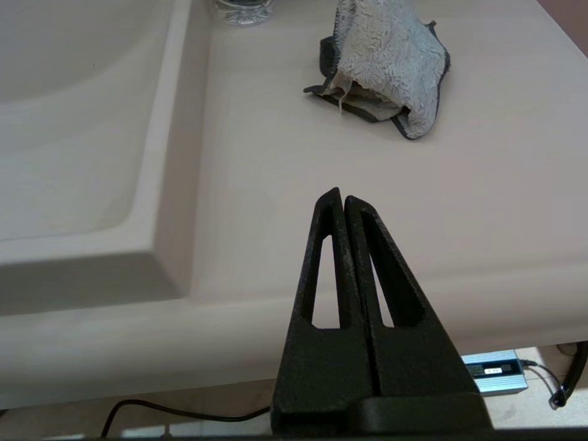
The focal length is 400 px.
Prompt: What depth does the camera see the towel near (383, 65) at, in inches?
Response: about 11.1 in

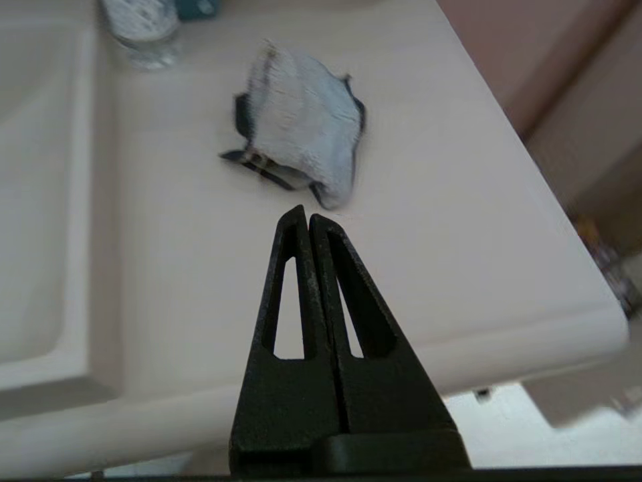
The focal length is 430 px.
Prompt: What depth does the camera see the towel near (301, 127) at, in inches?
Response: about 12.6 in

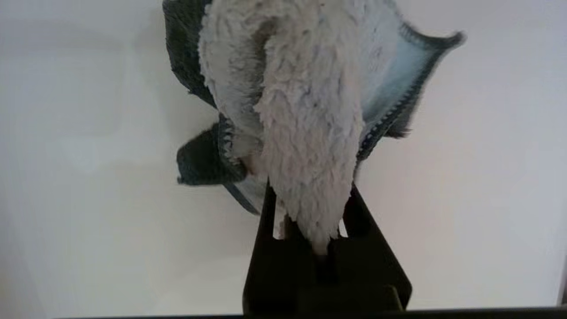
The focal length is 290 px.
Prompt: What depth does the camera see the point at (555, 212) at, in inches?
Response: about 7.8 in

